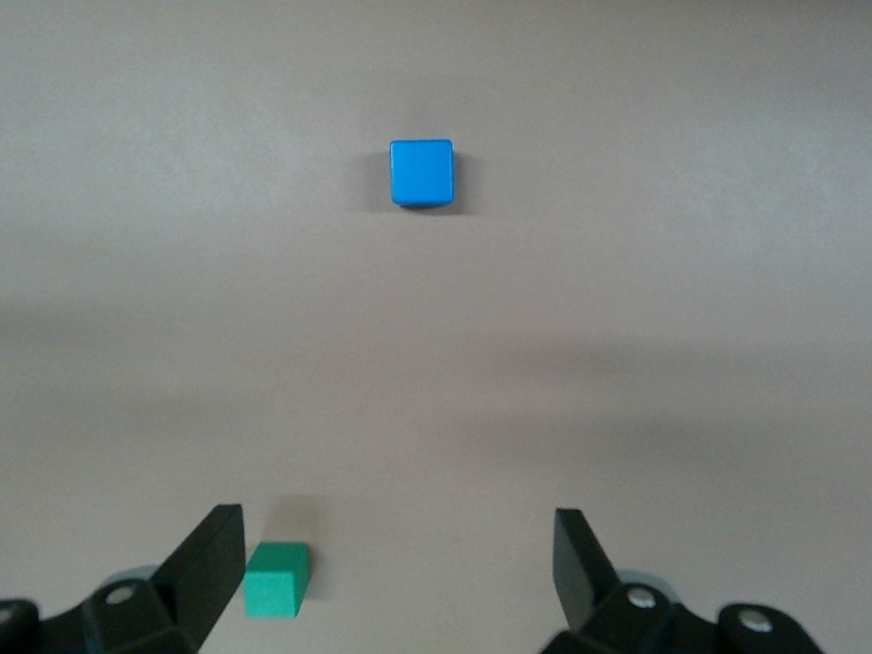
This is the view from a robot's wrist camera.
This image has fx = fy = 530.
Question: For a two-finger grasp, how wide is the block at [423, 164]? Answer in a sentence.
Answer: To fit around the block at [423, 164], the fingers should spread 1.9in.

